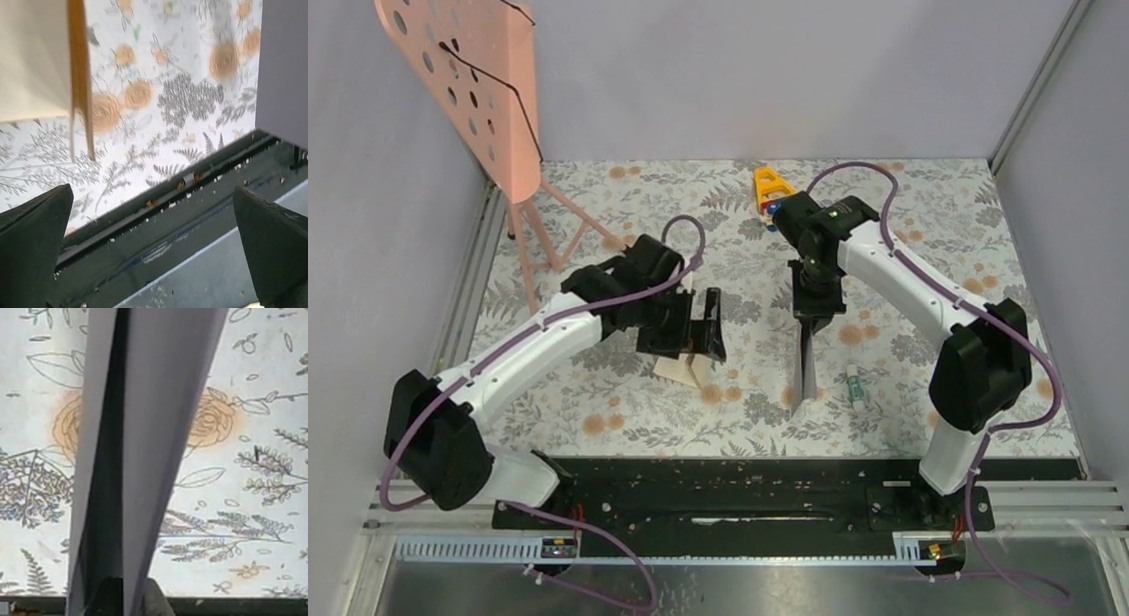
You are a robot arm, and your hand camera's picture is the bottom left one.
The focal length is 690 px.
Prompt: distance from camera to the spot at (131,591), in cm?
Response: 11.7 centimetres.

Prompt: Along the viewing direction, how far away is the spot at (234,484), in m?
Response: 0.302 metres.

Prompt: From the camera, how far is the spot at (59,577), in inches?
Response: 13.6 inches.

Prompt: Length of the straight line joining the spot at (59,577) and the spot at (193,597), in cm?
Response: 7.1 centimetres.

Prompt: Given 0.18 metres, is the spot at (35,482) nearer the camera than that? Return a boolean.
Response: False

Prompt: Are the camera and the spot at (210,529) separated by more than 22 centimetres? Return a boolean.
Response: True

